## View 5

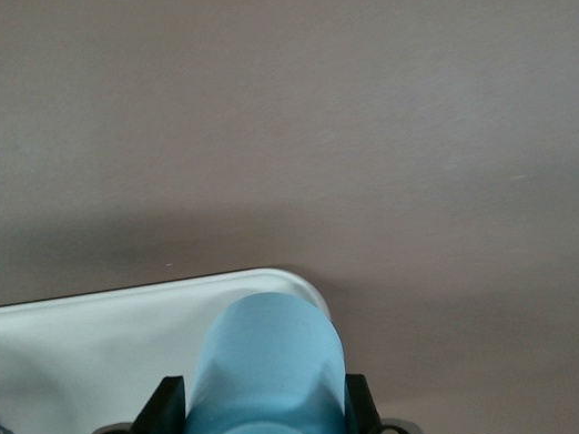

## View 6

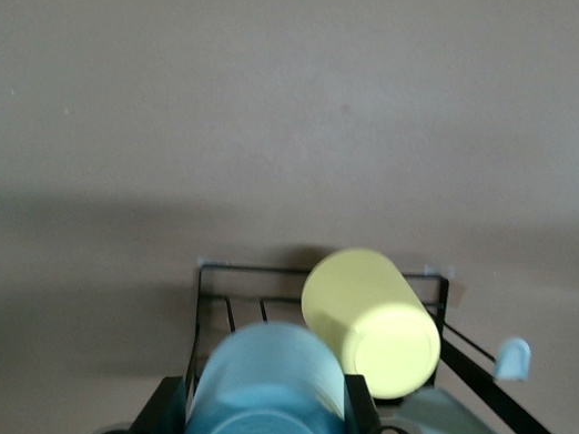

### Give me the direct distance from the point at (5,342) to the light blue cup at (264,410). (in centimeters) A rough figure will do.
Estimated: 33 centimetres.

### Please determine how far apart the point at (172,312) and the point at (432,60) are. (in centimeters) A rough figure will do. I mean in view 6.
My estimate is 32 centimetres.

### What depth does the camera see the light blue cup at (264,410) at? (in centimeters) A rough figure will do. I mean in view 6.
Its depth is about 12 centimetres.

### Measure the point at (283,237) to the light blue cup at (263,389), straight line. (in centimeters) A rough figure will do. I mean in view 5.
About 12 centimetres.

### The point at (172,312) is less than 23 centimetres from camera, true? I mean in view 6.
No.

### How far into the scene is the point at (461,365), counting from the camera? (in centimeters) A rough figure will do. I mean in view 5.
25 centimetres, roughly.

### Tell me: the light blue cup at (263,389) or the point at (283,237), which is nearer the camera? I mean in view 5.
The light blue cup at (263,389) is the nearer one.

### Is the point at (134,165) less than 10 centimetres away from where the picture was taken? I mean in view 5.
No.

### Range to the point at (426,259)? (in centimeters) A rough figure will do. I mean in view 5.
That's 24 centimetres.

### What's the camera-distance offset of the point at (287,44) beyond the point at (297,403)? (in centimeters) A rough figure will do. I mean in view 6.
Roughly 23 centimetres farther from the camera.

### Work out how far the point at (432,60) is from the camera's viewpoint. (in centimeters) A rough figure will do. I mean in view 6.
Around 38 centimetres.

